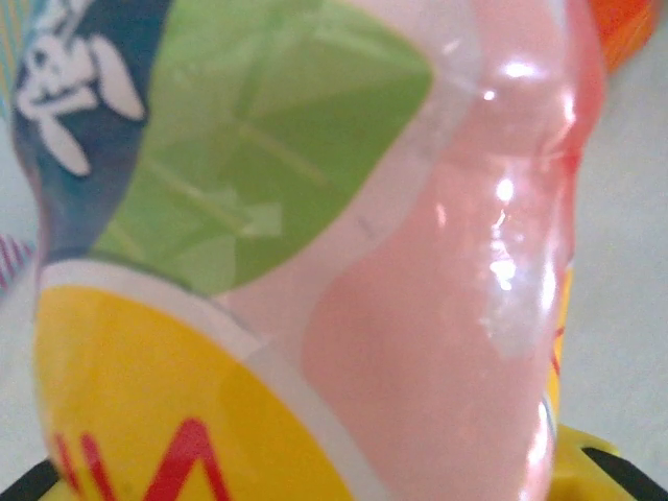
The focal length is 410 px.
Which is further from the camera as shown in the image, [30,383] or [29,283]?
[29,283]

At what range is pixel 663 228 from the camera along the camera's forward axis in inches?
9.96

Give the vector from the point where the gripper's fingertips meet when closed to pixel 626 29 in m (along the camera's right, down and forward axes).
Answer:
(0.178, -0.168, 0.150)

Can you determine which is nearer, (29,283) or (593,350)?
(593,350)

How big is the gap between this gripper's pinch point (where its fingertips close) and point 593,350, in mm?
219

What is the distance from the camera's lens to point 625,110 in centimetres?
28.0

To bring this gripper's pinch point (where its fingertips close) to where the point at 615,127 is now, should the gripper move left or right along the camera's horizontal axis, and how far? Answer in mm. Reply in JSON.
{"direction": "right", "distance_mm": 197}

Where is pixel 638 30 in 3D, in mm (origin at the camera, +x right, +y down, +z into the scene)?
(189, -135, 248)

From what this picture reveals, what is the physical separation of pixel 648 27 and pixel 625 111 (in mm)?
51

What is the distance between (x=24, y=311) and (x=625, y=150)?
19.16 inches

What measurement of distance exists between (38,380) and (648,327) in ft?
1.436

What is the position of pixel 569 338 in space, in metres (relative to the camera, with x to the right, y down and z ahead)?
(0.147, 0.053, 0.247)

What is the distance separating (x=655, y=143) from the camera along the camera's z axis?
26.9cm

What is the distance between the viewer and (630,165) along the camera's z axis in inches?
10.59

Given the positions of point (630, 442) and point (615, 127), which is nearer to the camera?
point (630, 442)

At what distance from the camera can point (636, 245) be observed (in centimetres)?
25.4

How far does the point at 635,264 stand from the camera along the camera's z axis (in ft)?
0.822

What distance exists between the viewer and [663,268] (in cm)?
24.7

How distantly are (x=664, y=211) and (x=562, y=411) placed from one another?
142 millimetres

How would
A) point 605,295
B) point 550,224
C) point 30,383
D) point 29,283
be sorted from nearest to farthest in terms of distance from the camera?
point 605,295 < point 550,224 < point 30,383 < point 29,283

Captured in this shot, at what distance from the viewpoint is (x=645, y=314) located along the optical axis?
24.2cm

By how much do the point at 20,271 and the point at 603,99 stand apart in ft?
1.648

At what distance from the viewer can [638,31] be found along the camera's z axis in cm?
24.8

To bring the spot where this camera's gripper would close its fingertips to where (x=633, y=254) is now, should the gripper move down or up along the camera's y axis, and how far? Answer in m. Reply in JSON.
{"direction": "up", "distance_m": 0.034}

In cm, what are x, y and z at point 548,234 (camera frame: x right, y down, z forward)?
(14.5, -1.2, 26.8)

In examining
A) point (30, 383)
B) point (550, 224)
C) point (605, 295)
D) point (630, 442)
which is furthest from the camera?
point (30, 383)
